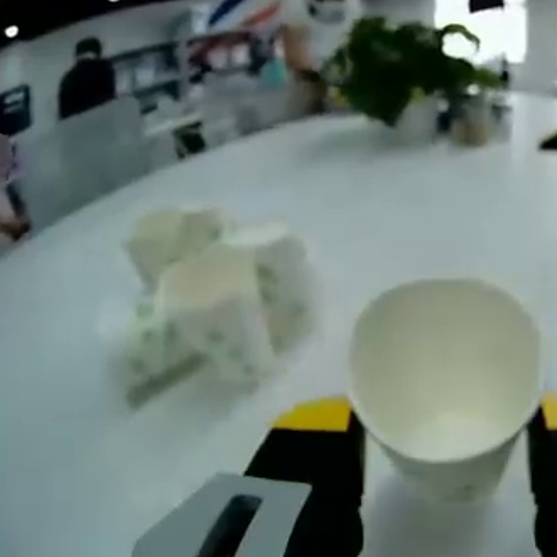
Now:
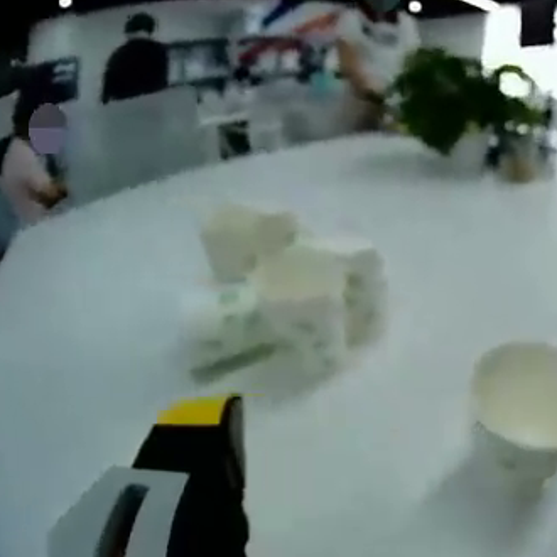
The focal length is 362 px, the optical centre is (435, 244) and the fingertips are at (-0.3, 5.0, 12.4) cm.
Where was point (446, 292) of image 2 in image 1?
[389, 274]
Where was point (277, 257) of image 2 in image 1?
[194, 258]
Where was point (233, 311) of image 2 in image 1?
[150, 326]
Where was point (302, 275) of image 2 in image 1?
[210, 275]
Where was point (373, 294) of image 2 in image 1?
[295, 286]
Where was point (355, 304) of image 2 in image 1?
[274, 300]
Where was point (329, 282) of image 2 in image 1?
[239, 279]
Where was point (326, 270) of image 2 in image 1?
[236, 266]
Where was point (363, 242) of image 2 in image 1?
[278, 228]
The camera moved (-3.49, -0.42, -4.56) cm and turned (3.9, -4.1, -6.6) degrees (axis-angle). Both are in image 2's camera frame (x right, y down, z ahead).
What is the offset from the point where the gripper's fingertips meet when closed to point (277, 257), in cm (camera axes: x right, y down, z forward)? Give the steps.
Same point in image 1: (194, 258)
Lens distortion: too large to triangulate
Depth ≈ 26.8 cm
Right of the camera ≈ -12.5 cm
Down from the camera ≈ 1.0 cm
From the fingertips = (right, down, depth) - fingertips = (-12.5, 1.0, 26.8) - (-0.3, 5.0, 12.4) = (-12.2, -4.0, 14.4) cm
Would closing now pinch that exact spot? no
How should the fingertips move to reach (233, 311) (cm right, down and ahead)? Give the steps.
Same point in image 1: (150, 326)
Lens distortion: too large to triangulate
Depth ≈ 24.6 cm
Right of the camera ≈ -15.6 cm
Down from the camera ≈ 5.2 cm
From the fingertips = (right, down, depth) - fingertips = (-15.6, 5.2, 24.6) - (-0.3, 5.0, 12.4) = (-15.3, 0.2, 12.2) cm
Would closing now pinch that exact spot? no
